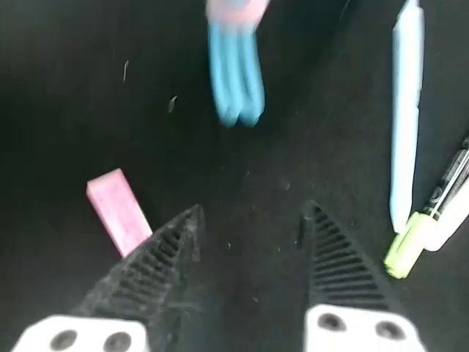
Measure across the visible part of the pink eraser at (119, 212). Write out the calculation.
Real size ≈ 1.9 cm
Edge pixels: (101, 221), (138, 203)
Size in pixels = sqrt((138 - 101)^2 + (221 - 203)^2) = 41 px
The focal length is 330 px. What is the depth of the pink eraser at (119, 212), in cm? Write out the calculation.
Distance = focal length * real size / size in pixels = 330 * 1.9 / 41 = 15.3 cm
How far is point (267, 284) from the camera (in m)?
0.185
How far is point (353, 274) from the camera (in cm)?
9.2
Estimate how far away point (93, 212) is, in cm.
16.3
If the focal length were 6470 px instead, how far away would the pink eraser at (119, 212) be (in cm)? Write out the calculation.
Distance = focal length * real size / size in pixels = 6470 * 1.9 / 41 = 299.8 cm
